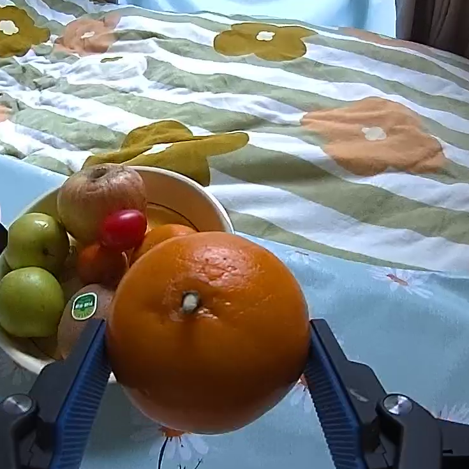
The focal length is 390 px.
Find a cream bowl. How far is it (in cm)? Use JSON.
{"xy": [176, 198], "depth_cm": 33.8}
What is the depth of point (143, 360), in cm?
9.5
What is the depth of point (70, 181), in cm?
29.5
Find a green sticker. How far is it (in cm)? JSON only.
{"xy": [83, 304], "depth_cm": 24.7}
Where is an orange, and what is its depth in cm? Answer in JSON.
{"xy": [208, 327], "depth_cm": 9.2}
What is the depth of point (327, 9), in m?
1.247
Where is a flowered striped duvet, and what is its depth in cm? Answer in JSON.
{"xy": [346, 143], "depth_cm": 67.0}
